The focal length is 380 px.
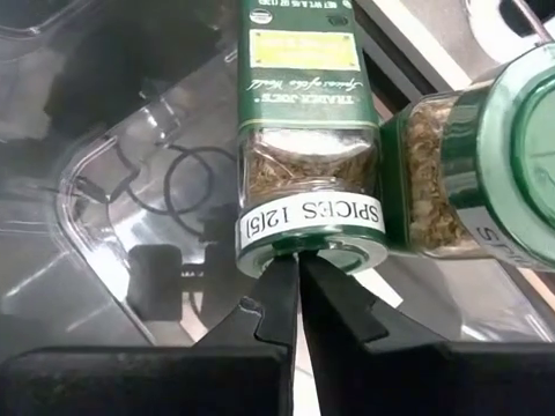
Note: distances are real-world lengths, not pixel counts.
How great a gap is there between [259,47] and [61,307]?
0.472ft

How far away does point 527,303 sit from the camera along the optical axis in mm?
181

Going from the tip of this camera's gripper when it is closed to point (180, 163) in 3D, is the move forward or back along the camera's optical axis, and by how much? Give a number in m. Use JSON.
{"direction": "forward", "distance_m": 0.068}

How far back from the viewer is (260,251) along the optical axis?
9.9cm

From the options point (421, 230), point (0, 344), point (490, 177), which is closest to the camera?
point (490, 177)

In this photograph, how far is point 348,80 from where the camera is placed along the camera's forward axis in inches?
4.39

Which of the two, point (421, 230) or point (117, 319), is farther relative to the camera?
point (117, 319)

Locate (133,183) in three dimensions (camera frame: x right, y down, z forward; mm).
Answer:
(-68, -12, 176)

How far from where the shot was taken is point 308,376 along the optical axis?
0.171 meters

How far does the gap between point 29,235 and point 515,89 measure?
19.2cm

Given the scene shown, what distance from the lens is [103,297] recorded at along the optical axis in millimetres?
170

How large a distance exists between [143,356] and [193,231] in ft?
0.469

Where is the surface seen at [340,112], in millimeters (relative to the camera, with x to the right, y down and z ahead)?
(18, -27, 107)

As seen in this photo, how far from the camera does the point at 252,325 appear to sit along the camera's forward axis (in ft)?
0.210

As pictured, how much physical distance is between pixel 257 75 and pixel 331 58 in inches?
0.93

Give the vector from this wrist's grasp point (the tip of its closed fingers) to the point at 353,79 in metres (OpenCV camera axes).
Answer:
(0.014, -0.056, 0.002)

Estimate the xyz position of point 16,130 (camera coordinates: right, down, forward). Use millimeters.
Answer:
(-124, -37, 174)

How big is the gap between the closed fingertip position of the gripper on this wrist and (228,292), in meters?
0.075

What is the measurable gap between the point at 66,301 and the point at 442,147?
167mm

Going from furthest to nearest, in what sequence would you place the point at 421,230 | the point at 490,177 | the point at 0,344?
the point at 0,344 > the point at 421,230 > the point at 490,177

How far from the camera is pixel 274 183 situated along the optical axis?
0.334 ft

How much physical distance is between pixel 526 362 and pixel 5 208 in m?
0.203

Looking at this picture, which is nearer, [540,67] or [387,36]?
[540,67]

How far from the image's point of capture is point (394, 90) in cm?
17.4

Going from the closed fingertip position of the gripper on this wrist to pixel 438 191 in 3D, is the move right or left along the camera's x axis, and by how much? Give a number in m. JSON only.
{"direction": "right", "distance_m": 0.032}

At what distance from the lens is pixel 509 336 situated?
7.13 inches

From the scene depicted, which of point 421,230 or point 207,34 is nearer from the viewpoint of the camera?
point 421,230
